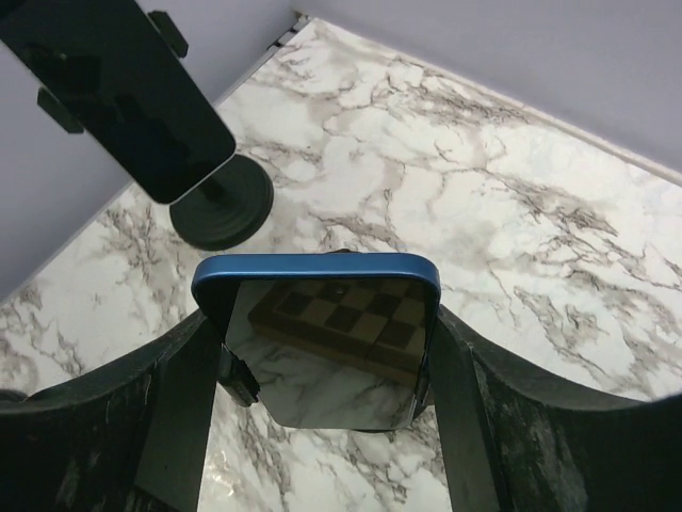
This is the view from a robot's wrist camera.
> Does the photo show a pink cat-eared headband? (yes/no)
no
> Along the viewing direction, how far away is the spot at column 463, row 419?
Close to 100 mm.
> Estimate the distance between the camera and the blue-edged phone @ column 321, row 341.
Its depth is about 142 mm.
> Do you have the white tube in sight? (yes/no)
no
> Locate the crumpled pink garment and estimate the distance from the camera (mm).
I can't see the crumpled pink garment here.
